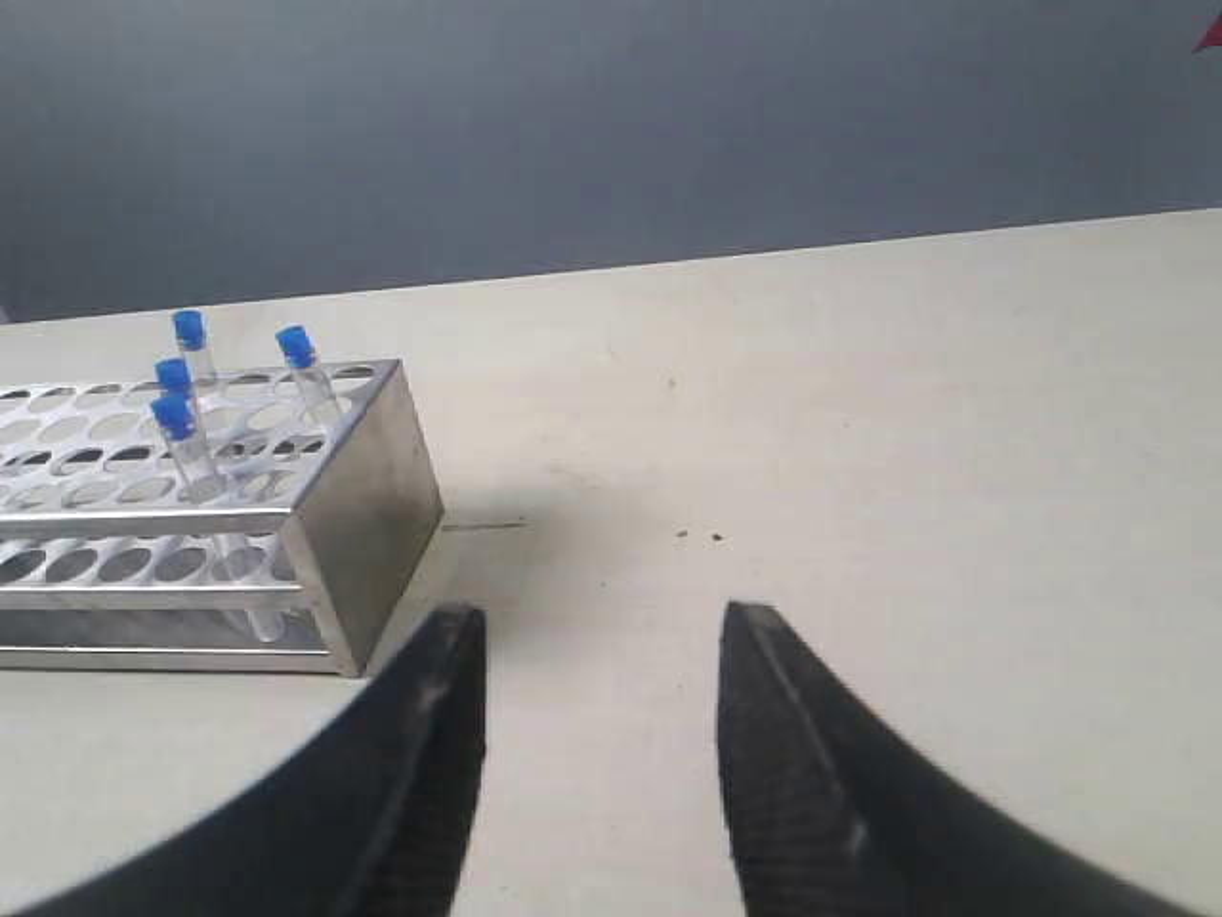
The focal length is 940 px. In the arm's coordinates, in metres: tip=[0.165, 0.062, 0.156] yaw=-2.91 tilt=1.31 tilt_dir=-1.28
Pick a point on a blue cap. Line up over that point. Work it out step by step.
Blue cap: pixel (193, 339)
Going straight down, the gripper lands: below the picture
Gap right in the picture ≈ -0.209 m
Gap up in the picture ≈ 0.295 m
Picture right, in the arm's axes = (cos(yaw), sin(yaw)) = (cos(-2.91), sin(-2.91)) = (-0.973, -0.230)
Picture up, in the arm's axes = (-sin(yaw), cos(yaw)) = (0.230, -0.973)
Move = gap right · picture right + gap up · picture up = -0.209 · (-0.973, -0.230) + 0.295 · (0.230, -0.973) = (0.271, -0.239) m
Target = tip + move = (0.165, 0.062) + (0.271, -0.239) = (0.436, -0.177) m
Distance to move = √(0.271² + (-0.239)²) = 0.361 m
Lined up before the move (within 0.02 m)? 0.361 ≥ 0.02, so no
